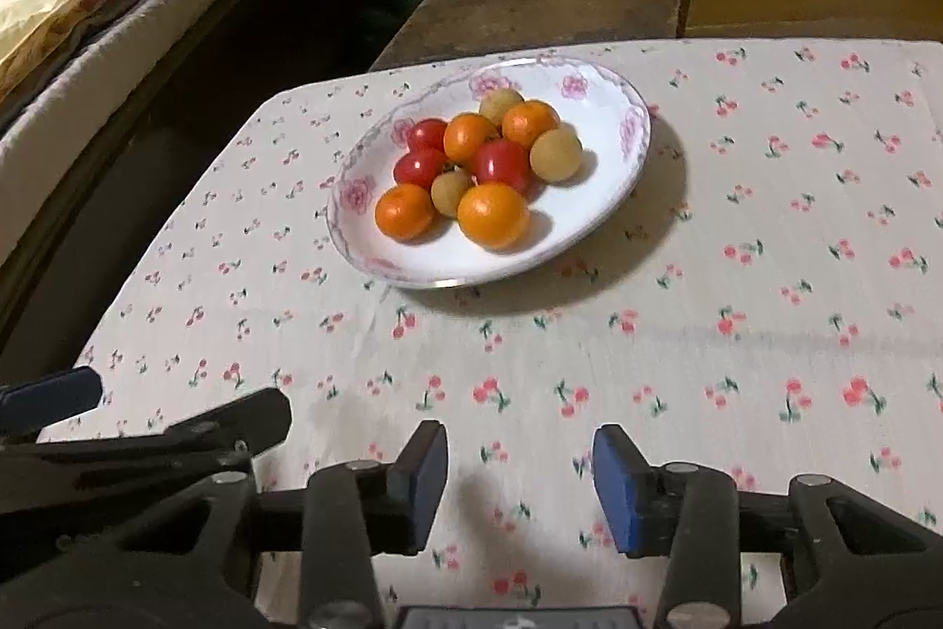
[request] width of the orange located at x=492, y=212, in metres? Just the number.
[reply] 0.04
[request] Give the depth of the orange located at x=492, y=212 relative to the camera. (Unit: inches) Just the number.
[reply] 12
